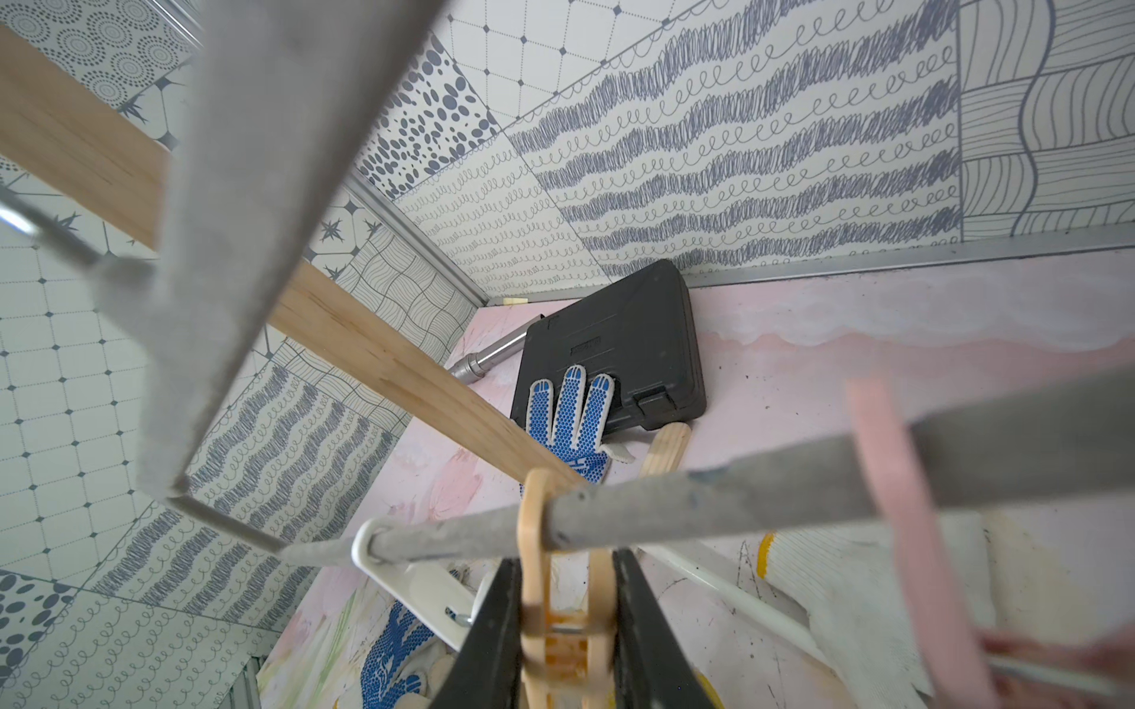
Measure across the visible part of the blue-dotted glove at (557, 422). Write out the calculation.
Physical span ≈ 8.9 cm
Endpoints: (526, 421), (604, 425)
Span in the image = √((604 - 526)² + (425 - 421)²) = 78 px
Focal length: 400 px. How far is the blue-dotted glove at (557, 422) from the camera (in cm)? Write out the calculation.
Depth = focal length · physical span / span in the image = 400 · 8.9 / 78 = 45.6 cm
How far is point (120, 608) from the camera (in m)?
0.562
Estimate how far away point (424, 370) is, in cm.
20.1
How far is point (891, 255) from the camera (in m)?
0.394
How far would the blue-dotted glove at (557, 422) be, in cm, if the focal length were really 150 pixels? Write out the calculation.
Depth = focal length · physical span / span in the image = 150 · 8.9 / 78 = 17.1 cm
